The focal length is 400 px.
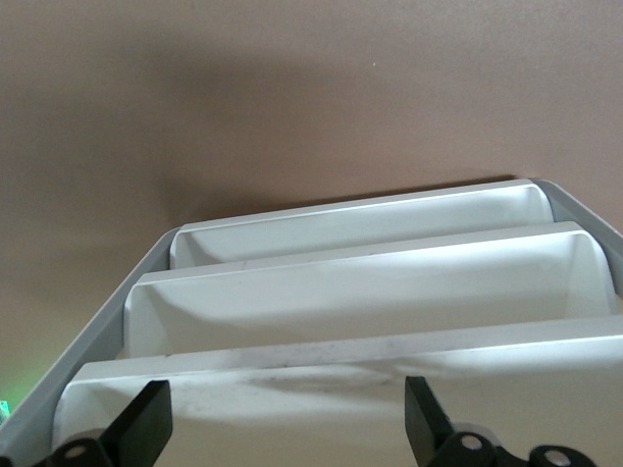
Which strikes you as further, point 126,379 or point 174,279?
point 174,279

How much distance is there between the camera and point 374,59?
0.796 ft

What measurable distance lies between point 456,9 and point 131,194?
0.827 ft

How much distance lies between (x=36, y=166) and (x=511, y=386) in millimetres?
334

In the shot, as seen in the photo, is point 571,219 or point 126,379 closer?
point 126,379

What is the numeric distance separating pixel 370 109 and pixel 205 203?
0.454 feet

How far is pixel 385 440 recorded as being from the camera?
0.173 meters

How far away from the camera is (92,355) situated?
0.198m

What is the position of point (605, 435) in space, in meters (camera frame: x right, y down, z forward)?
(0.122, 0.084, 0.162)

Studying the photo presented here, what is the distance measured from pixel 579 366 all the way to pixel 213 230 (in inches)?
9.11

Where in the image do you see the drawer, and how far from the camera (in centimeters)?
(371, 381), 15.9 centimeters

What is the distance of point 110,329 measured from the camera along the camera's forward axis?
0.703 ft

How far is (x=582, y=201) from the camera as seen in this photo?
280 millimetres

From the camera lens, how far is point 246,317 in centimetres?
23.9

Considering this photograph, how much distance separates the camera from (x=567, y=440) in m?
0.164

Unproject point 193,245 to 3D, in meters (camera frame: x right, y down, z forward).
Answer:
(-0.087, 0.009, 0.293)

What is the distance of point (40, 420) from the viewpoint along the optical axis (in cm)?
16.4

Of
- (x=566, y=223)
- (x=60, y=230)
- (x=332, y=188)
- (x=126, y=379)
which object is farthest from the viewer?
(x=60, y=230)
